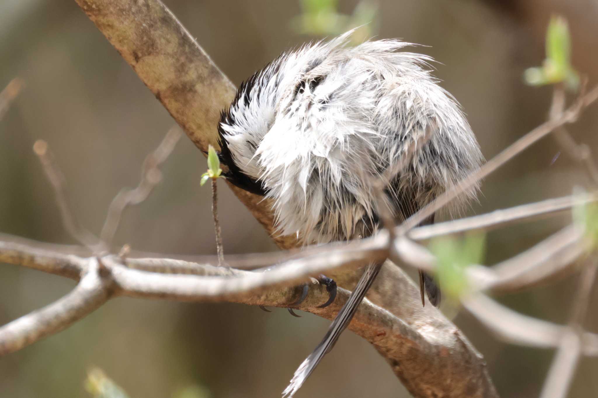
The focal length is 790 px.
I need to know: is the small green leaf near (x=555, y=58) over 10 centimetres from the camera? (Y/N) Y.
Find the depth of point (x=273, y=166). Maybe 32.5 centimetres.
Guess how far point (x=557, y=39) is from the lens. About 21.8 centimetres.
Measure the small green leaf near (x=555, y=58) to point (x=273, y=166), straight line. My estimate is 13.6 centimetres.
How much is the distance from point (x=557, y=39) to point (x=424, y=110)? Just about 10.6 centimetres.
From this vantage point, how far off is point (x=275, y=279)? Its depth is about 20.5 centimetres.
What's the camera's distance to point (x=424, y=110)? It's roughly 32.1 centimetres from the lens.
